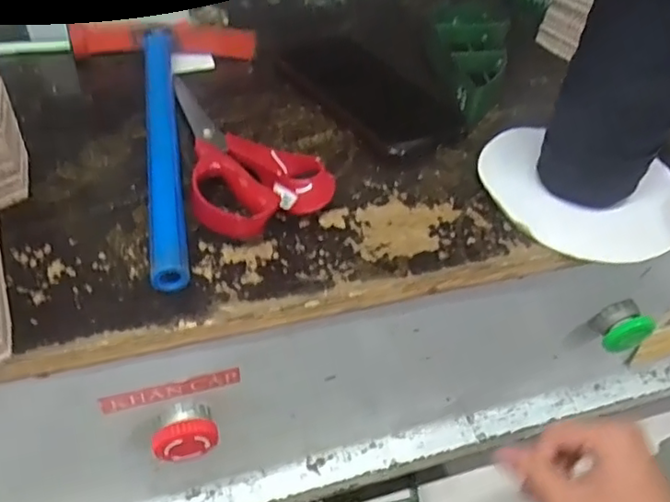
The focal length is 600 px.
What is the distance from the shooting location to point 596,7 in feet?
1.090

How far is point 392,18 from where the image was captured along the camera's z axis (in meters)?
0.576

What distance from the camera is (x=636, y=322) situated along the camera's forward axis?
444 mm

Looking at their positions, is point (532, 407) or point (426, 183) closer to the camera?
point (426, 183)

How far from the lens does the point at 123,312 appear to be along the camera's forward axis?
12.35 inches

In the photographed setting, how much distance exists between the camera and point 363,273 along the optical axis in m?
0.342

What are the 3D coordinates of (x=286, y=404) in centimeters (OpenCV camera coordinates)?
(-4.0, 12.8, 50.3)

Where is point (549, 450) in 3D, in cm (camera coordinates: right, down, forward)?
(15.1, 14.0, 42.4)

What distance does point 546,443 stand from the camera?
1.396ft

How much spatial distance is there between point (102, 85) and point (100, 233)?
6.95 inches

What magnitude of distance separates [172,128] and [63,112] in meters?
0.102

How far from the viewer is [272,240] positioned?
0.359 metres

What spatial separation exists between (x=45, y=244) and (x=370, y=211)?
0.633 ft

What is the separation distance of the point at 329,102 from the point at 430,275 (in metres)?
0.191

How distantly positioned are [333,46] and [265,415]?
1.053 ft

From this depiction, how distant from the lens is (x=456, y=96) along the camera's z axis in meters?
0.465

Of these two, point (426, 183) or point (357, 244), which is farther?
point (426, 183)

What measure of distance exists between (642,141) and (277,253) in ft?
0.720

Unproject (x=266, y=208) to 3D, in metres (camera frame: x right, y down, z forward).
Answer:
(-0.040, -0.025, 0.348)

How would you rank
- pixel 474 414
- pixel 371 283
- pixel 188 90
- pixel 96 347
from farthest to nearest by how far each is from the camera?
pixel 474 414 > pixel 188 90 > pixel 371 283 > pixel 96 347

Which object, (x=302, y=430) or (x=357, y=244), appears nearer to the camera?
(x=357, y=244)

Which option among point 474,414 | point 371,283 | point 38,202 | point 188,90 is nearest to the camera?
point 371,283

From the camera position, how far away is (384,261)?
351mm
